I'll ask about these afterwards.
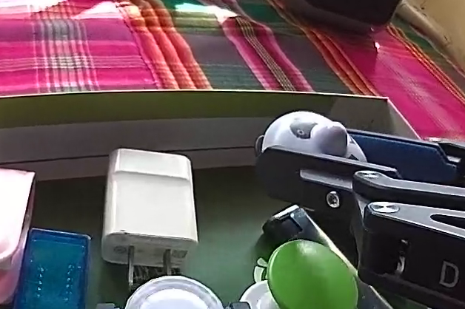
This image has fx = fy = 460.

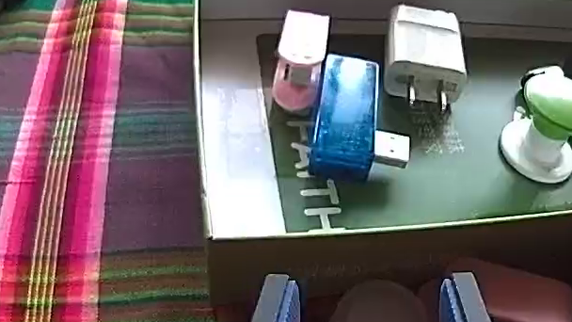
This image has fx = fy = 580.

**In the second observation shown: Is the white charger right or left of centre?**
right

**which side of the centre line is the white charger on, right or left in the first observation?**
left

